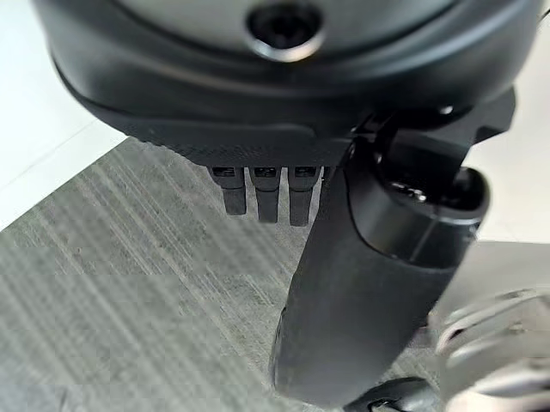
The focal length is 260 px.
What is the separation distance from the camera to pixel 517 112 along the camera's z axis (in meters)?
0.37

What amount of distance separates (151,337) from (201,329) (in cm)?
9.8

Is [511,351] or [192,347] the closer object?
[511,351]

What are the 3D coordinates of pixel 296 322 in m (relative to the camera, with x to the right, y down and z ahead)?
(0.002, 0.030, 0.072)

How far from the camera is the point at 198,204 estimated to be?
1.865 ft

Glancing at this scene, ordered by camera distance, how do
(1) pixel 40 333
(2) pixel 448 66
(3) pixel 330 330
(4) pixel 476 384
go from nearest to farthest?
(2) pixel 448 66
(3) pixel 330 330
(4) pixel 476 384
(1) pixel 40 333

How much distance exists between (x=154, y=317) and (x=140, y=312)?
0.096ft

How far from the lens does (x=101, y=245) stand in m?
0.55

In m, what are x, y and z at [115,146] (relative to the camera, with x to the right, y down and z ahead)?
(-0.382, -0.152, 0.578)

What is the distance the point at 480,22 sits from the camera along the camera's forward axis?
1.56 inches

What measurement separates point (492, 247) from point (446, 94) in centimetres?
18.9

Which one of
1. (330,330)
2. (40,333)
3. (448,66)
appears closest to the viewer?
(448,66)

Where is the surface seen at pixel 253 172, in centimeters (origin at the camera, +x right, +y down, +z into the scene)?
(-1.6, -2.0, 12.3)

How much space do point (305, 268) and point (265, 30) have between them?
5.3 centimetres

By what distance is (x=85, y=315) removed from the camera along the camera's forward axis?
0.52 m

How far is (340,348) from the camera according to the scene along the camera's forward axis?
71 millimetres

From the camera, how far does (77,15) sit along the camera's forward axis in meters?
0.04

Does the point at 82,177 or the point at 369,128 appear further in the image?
the point at 82,177

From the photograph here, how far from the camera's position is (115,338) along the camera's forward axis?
518 mm

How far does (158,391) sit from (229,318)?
0.19 m

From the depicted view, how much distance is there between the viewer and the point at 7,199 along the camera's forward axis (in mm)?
502

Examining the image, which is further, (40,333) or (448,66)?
(40,333)

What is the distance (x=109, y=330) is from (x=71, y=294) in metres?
0.11
